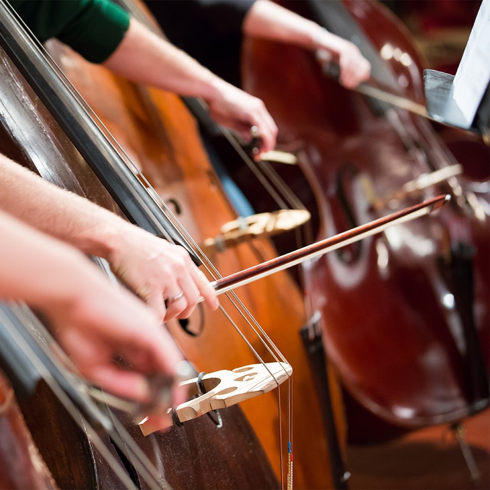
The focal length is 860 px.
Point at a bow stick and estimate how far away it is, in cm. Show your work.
Location: (326, 244)
Endpoints: (200, 299), (448, 198)
Span in the image = √((448 - 200)² + (299 - 198)²) = 268 px
Physical span ≈ 50.0 cm
Distance = focal length · physical span / span in the image = 860 · 50.0 / 268 = 160.4 cm
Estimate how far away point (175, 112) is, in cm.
234.0
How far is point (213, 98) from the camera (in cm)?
221.7
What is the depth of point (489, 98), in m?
1.91
